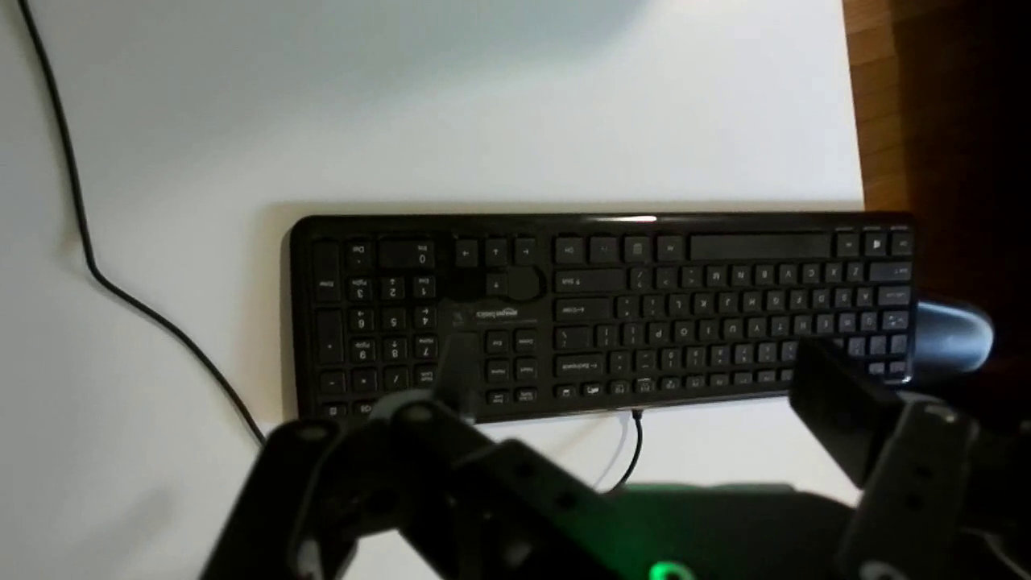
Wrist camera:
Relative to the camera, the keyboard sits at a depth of 399 mm.
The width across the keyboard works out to 133 mm.
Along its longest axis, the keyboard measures 451 mm.
